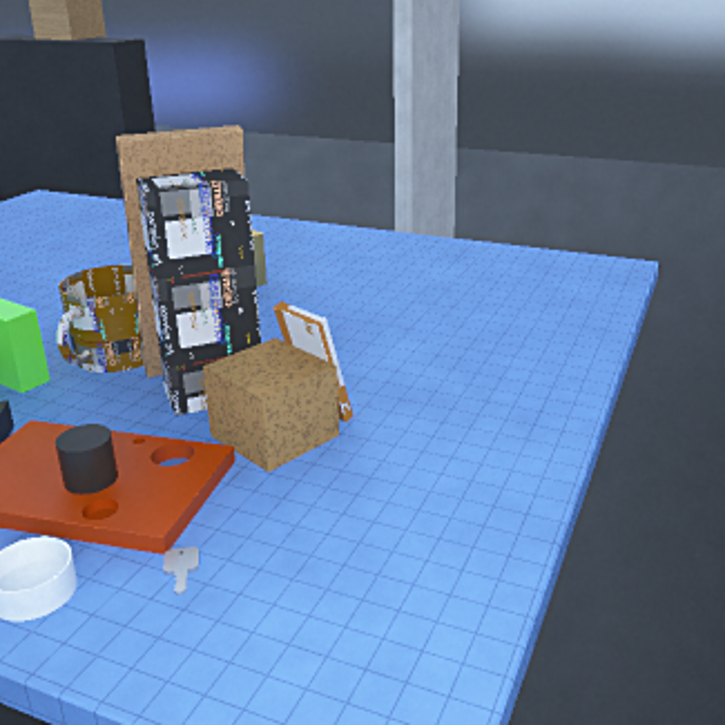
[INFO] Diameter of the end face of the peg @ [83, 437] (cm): 4.1 cm
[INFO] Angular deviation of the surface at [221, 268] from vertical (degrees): 0°
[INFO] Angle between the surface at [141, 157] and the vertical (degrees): 10°
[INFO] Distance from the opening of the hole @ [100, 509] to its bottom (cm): 0.9 cm
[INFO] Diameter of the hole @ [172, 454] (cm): 3.6 cm
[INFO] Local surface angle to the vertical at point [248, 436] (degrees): 0°
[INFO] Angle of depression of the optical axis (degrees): 27°
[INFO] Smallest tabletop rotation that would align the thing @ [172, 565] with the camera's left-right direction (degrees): 81°
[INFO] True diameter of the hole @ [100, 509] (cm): 2.7 cm
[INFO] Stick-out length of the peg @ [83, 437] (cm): 3.9 cm
